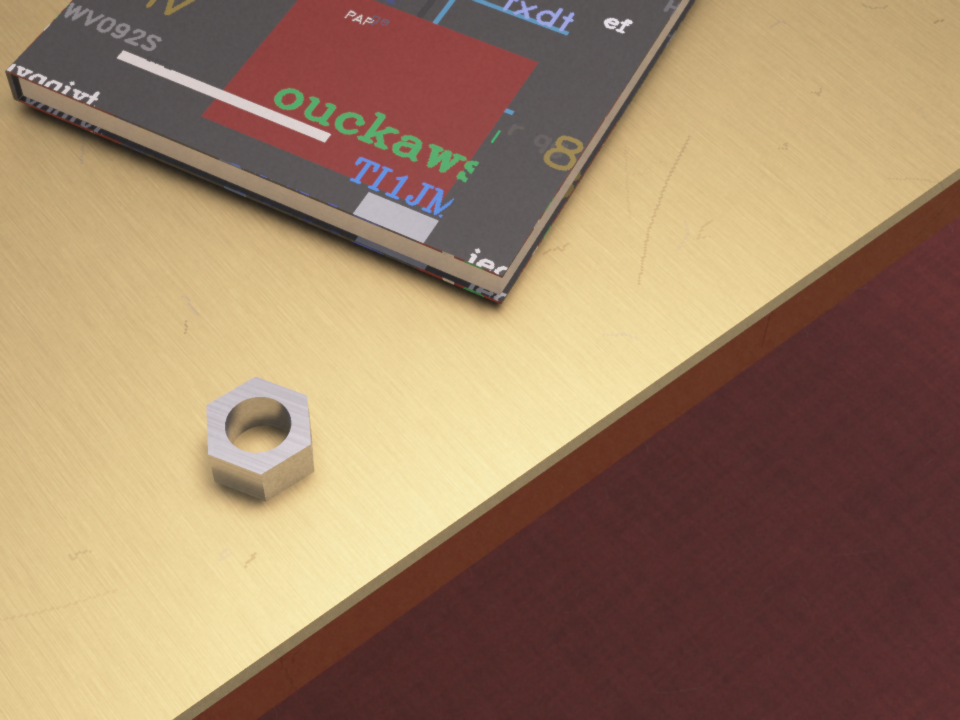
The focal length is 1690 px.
> For this image, is the camera closer to pixel <951, 476> or not, when compared with pixel <401, 98>? Return a boolean.
false
> Is pixel <688, 637> or is the nut at <249, 414> the farther one from the camera?
pixel <688, 637>
> Tell me the distance from the camera to pixel <482, 276>.
0.461 m
